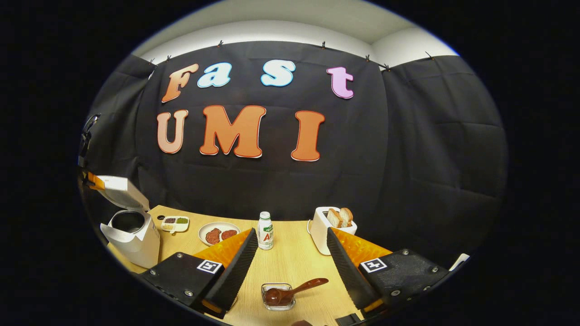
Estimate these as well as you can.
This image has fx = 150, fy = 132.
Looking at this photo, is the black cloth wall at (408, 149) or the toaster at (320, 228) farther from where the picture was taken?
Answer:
the black cloth wall
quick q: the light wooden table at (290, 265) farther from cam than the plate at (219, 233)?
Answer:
no
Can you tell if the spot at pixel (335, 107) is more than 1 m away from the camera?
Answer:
no
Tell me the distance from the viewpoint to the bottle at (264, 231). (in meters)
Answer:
0.472 m
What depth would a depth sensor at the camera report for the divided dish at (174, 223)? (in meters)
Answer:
0.522 m
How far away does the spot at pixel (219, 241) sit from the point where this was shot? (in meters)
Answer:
0.493 m
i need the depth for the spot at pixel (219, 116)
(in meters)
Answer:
0.672 m
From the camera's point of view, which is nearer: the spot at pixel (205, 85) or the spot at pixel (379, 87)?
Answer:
the spot at pixel (205, 85)
